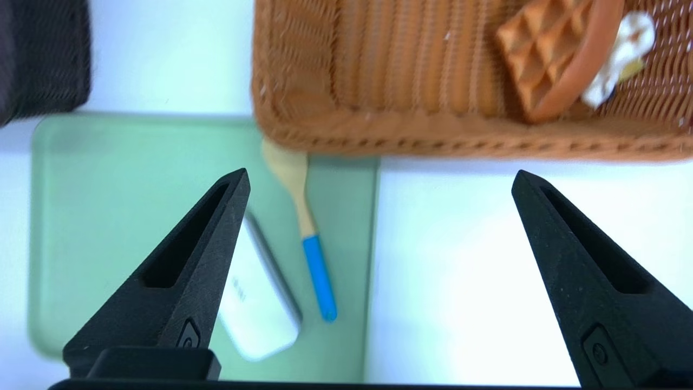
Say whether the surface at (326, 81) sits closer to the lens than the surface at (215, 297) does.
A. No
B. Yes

A. No

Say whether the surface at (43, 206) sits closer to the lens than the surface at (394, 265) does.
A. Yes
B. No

B. No

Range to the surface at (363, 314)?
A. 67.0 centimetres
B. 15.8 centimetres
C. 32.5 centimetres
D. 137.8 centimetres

C. 32.5 centimetres

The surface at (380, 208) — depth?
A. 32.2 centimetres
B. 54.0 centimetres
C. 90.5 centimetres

A. 32.2 centimetres

